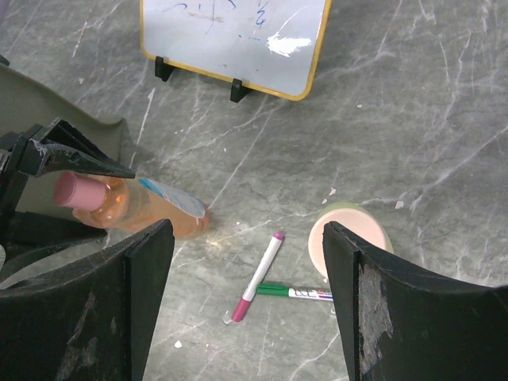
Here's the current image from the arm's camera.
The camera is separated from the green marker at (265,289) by 381 millimeters.
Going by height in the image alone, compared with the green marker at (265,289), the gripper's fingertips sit higher.
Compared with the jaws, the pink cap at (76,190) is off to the left.
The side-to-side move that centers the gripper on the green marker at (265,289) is 10 millimeters to the right.
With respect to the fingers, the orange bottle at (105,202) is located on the left.
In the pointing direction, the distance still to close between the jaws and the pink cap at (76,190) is 79 millimeters.
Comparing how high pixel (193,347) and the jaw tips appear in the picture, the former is lower.
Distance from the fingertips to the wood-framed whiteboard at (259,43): 322 millimeters.
